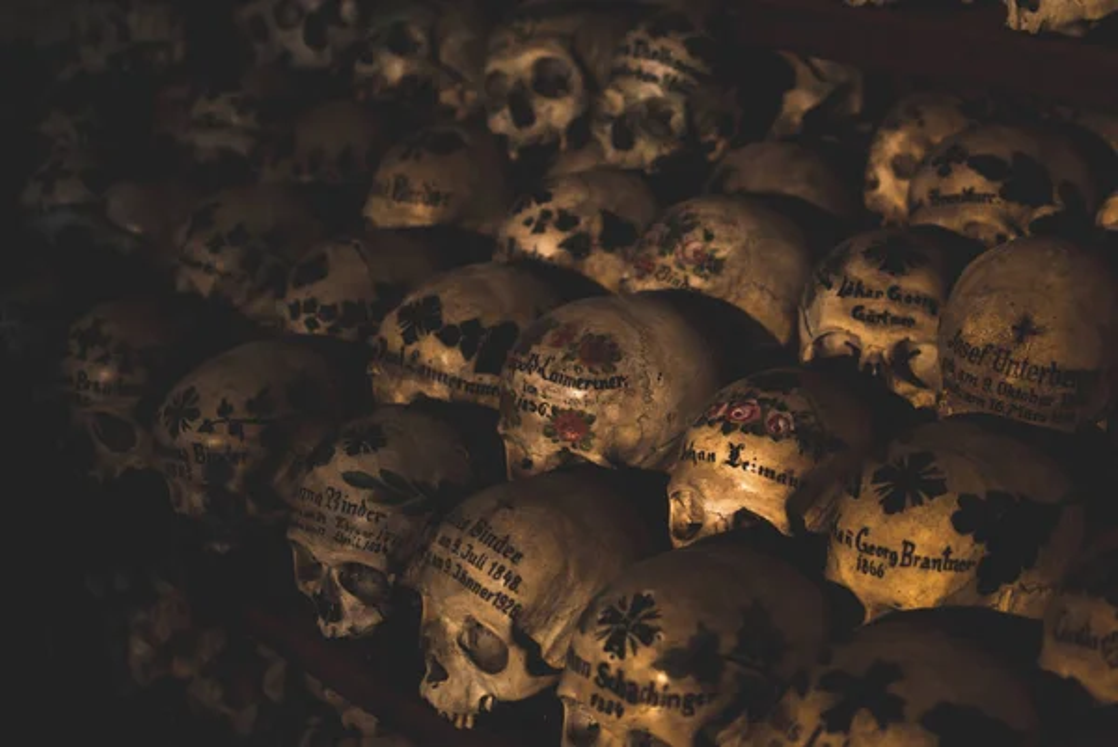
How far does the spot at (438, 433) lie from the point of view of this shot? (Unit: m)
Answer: 1.63
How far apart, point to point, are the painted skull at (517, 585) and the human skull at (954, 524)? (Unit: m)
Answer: 0.30
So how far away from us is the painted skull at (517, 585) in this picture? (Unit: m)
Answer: 1.47
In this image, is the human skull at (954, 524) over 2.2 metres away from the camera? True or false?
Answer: False
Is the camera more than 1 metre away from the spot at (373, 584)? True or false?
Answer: True
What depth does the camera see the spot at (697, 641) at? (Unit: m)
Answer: 1.35
